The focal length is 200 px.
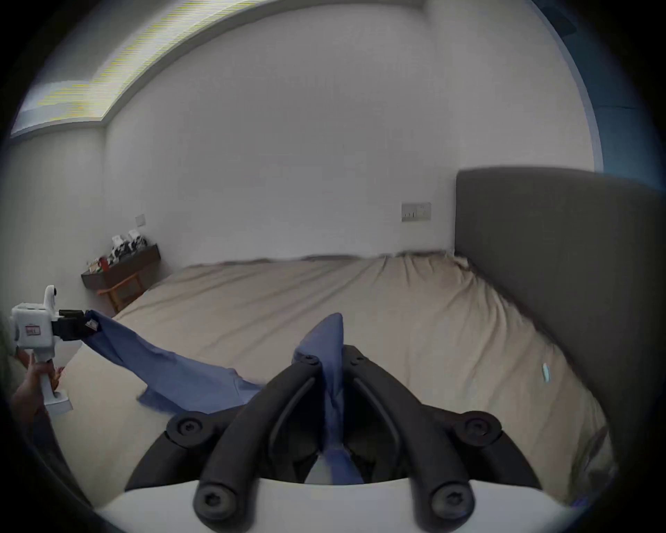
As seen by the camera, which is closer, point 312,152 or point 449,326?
point 449,326

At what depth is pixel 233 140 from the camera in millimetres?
942

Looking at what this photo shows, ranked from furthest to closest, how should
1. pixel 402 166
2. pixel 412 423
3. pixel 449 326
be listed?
pixel 402 166 → pixel 449 326 → pixel 412 423

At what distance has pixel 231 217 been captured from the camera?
1134 millimetres

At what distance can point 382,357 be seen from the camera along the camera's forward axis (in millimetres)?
459

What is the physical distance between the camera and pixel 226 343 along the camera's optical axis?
539mm

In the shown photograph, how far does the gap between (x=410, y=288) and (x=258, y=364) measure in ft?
2.080

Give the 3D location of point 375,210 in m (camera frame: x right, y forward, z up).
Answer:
(0.234, 1.051, 0.314)

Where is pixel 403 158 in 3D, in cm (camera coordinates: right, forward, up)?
(38.1, 92.3, 58.6)

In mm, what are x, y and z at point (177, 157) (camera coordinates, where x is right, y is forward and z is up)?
(-1119, 982, 790)

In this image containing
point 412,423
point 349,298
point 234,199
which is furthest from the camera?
point 234,199

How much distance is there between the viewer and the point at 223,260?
1.259 m

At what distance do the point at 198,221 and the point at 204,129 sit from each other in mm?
643

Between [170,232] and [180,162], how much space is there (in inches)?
21.92

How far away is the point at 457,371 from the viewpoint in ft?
1.211

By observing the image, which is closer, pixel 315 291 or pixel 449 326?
pixel 449 326

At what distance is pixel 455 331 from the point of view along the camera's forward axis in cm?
49.9

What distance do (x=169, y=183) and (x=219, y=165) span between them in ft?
1.714

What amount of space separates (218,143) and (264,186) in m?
0.460

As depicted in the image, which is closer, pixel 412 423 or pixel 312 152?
pixel 412 423

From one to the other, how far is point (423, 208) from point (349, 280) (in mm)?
600

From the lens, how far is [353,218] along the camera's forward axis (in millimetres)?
1081

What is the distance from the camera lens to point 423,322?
566 mm
